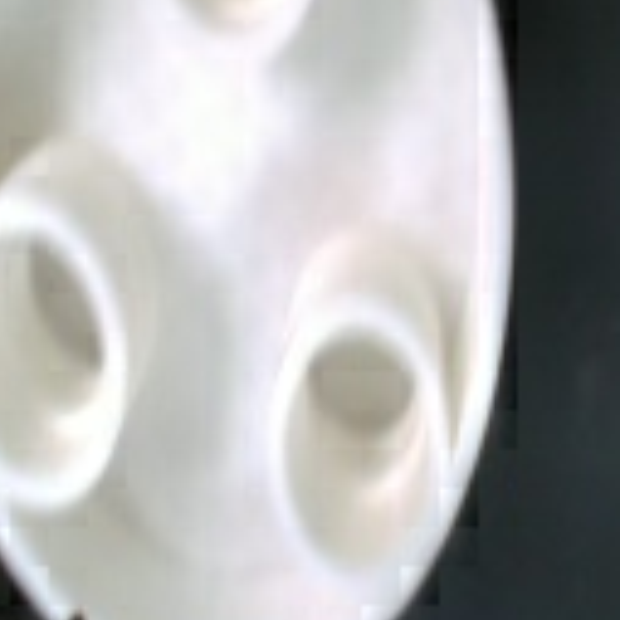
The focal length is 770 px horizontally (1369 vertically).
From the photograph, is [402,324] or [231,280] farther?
[231,280]

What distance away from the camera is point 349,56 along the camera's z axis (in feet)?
0.470

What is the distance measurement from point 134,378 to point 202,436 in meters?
0.023

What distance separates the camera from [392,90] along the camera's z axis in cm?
14.3

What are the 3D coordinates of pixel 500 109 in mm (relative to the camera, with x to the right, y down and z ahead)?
(31, -18, 122)

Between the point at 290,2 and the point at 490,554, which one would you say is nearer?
the point at 290,2

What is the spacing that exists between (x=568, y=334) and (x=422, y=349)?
0.044 metres

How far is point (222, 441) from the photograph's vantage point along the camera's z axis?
0.161m

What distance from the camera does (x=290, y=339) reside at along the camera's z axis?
5.84 inches

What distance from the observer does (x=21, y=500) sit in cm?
14.3

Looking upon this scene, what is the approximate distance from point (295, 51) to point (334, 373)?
38 mm

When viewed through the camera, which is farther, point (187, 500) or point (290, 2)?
point (187, 500)

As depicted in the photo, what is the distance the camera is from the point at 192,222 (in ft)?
0.500

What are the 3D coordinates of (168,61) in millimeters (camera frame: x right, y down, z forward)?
(-26, -26, 147)

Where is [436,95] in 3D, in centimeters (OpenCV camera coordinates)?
(2.4, -2.2, 14.1)

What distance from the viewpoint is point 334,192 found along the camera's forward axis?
148mm

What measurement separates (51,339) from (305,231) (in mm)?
52

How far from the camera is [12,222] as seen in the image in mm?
133

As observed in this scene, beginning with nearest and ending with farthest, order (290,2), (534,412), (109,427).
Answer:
(290,2), (109,427), (534,412)

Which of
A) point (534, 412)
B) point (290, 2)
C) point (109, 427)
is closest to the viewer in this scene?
point (290, 2)

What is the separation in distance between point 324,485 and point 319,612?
1.4 cm

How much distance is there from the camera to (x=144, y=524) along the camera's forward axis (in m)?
0.162
